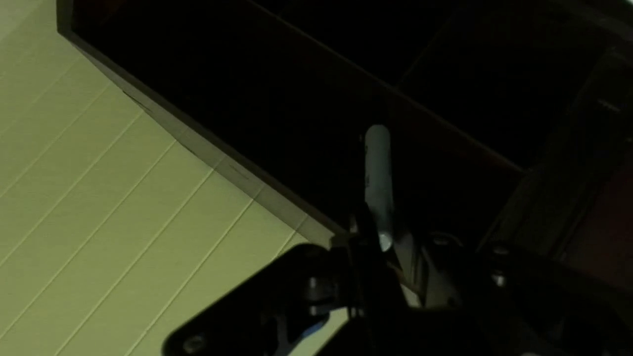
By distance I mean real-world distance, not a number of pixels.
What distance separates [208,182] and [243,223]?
0.088 meters

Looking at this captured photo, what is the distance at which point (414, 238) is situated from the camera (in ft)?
0.420

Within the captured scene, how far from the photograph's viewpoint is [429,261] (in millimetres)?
113

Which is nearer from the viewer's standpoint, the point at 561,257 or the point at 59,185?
the point at 561,257

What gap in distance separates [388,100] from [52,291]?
55.1cm

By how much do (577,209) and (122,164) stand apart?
59.7 cm

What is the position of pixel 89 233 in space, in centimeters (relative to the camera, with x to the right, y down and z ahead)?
(-34.7, 8.1, 55.2)

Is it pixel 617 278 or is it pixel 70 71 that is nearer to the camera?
pixel 617 278

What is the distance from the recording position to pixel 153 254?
0.537 meters

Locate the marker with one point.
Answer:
(379,168)

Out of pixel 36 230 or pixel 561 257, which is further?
pixel 36 230

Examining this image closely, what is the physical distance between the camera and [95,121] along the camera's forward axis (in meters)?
0.610

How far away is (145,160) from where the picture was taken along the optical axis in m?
0.583

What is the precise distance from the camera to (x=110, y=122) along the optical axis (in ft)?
1.992

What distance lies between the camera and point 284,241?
53.6 centimetres

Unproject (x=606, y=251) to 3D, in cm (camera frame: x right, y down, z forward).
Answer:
(19.3, 4.8, 24.3)

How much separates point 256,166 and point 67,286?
45.4 cm

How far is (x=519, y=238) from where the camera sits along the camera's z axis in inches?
9.84
